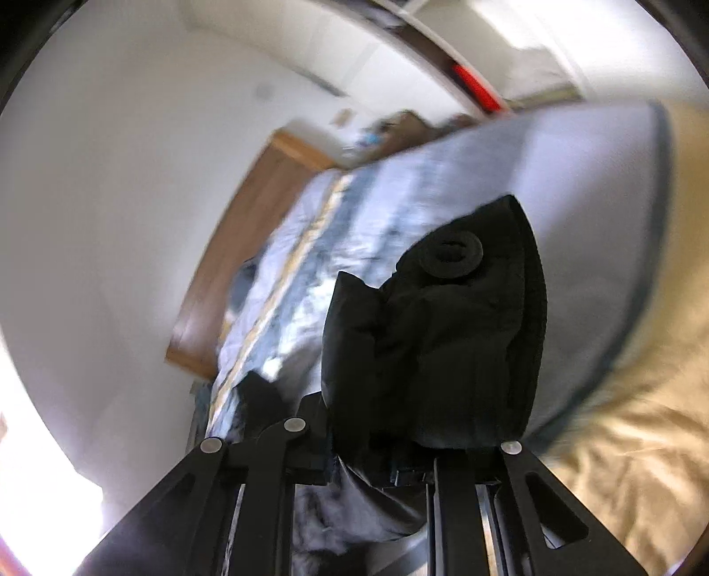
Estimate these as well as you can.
Prompt: The spot at (x=280, y=306): how much farther than the spot at (x=517, y=298) in cm? A rough figure will do.
Response: About 96 cm

Prompt: Compute the norm of the vector from the spot at (x=551, y=122) to the spot at (x=461, y=103). Report lengths in cm. A rough figure will do.
Response: About 117 cm

Prompt: Looking at this photo, what's the depth of the spot at (x=551, y=122) in cm? A rough figure will do.
Response: About 23 cm

Prompt: camera to the spot at (x=179, y=241) distance pls
Report lengths in cm. A rough figure will do.
Response: About 154 cm

Prompt: Estimate depth: the spot at (x=461, y=103). Report lengths in cm. A rough figure will do.
Response: About 106 cm

